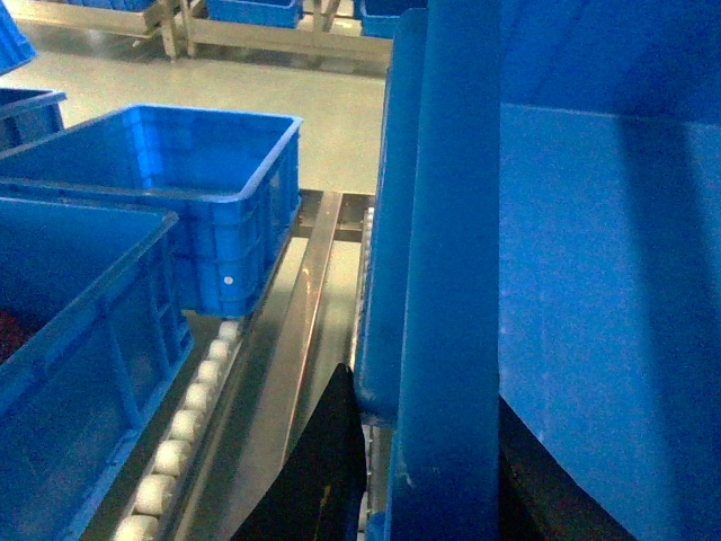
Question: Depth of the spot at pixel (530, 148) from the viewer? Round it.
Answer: Maybe 27 centimetres.

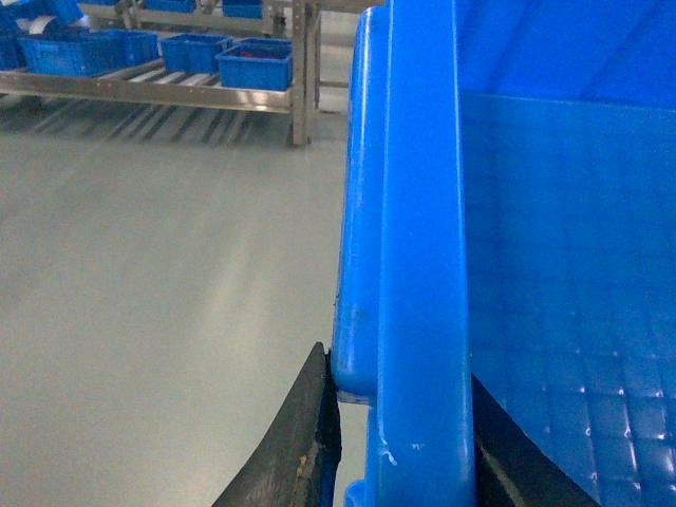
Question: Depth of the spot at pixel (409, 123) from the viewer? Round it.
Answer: Maybe 8 centimetres.

